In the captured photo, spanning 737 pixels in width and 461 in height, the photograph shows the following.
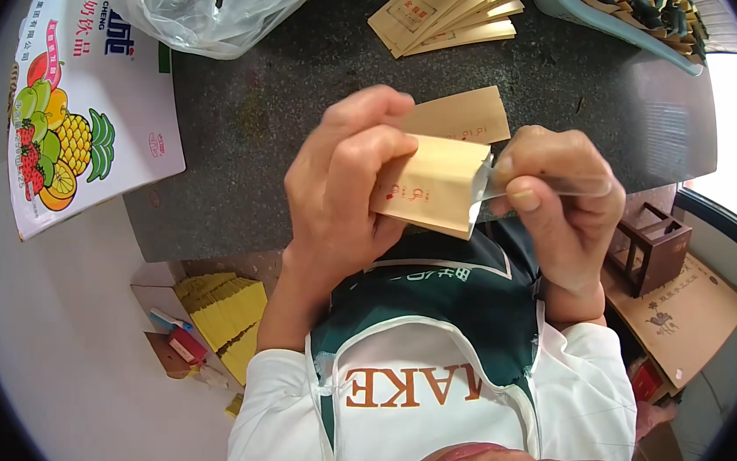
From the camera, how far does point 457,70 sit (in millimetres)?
203

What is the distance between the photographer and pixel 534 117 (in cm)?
20.4

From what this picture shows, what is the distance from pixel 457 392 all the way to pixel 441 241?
0.197m

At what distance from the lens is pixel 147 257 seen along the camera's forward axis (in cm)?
39.6

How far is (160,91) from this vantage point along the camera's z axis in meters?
0.226

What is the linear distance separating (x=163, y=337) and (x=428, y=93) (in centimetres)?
144.9

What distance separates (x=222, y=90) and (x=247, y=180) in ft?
0.373

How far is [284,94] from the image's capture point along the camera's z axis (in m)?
0.238

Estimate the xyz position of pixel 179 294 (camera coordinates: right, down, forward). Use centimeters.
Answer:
(-109.1, 39.6, 124.0)

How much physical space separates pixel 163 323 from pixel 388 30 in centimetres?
150.5

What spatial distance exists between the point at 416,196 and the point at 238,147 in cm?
23.3

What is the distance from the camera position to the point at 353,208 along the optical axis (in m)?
0.130

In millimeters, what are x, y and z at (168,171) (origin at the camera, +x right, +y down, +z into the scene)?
(-255, -69, 264)

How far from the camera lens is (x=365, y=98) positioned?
12.4 centimetres

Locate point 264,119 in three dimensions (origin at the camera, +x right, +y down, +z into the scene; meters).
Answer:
(-0.111, -0.116, 0.252)

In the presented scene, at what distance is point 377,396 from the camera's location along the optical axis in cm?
18.5

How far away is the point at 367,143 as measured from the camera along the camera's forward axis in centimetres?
11.5
